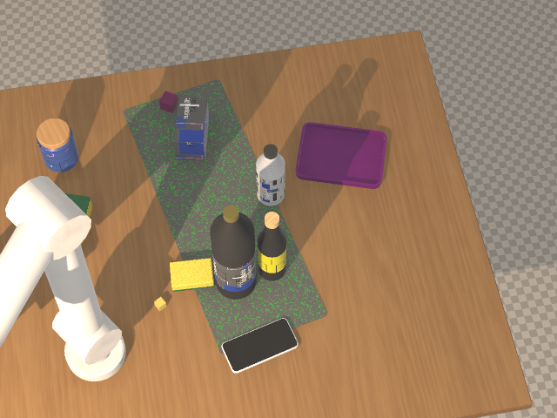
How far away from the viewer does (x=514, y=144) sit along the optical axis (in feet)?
11.623

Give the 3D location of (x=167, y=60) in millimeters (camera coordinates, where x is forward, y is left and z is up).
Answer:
(3697, 373, 499)

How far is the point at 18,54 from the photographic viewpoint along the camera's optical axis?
370.8cm

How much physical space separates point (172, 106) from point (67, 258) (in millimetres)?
799

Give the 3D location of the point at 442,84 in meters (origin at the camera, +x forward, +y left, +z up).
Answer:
(3.653, -0.546, 0.412)

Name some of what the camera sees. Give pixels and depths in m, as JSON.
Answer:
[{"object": "box", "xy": [191, 129], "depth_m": 2.462}, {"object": "phone", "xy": [259, 345], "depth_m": 2.290}]

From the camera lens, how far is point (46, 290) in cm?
235.9

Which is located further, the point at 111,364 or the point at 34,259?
the point at 111,364

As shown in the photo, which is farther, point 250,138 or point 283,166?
point 250,138

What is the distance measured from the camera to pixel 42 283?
93.18 inches

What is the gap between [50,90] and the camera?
260.8 cm

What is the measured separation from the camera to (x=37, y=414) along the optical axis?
222.7 centimetres

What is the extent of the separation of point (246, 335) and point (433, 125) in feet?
2.235

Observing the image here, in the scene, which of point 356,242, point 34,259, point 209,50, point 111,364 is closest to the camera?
point 34,259

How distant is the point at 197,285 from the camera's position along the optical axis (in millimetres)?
2341

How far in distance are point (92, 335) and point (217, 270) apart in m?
0.297

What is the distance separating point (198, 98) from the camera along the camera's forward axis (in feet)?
8.208

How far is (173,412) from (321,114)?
31.02 inches
